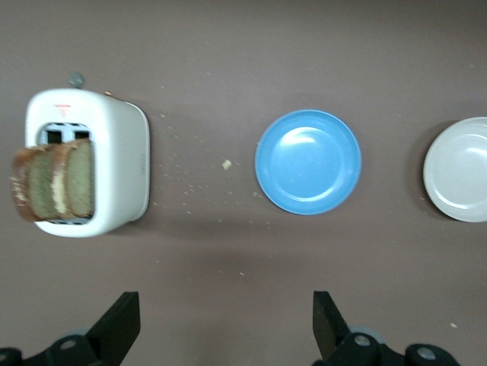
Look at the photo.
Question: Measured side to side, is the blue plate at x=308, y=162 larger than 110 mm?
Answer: yes

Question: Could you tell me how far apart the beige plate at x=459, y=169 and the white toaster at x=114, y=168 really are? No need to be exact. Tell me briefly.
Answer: Just about 616 mm.

